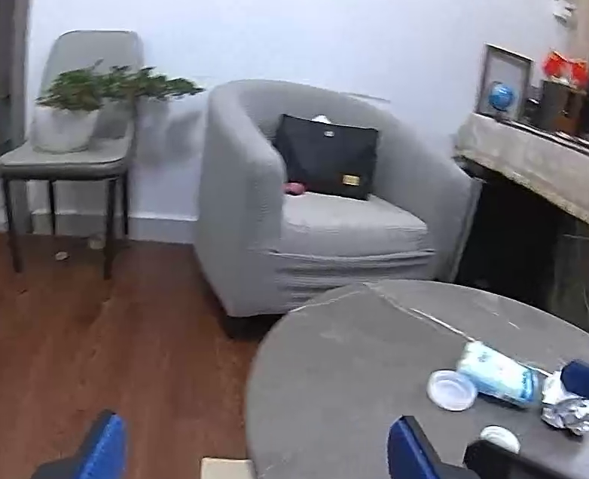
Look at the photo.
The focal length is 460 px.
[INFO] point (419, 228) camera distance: 1317 mm
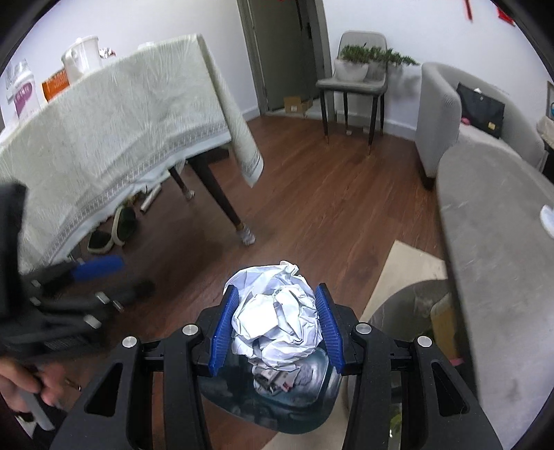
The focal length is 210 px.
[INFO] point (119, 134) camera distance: 288 mm
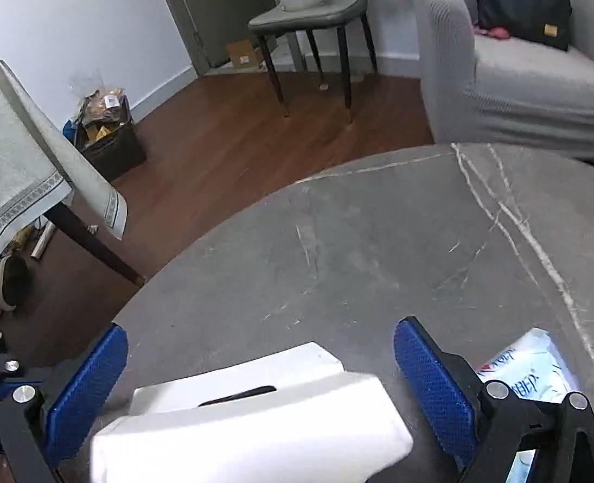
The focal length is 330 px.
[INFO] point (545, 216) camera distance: 163 mm
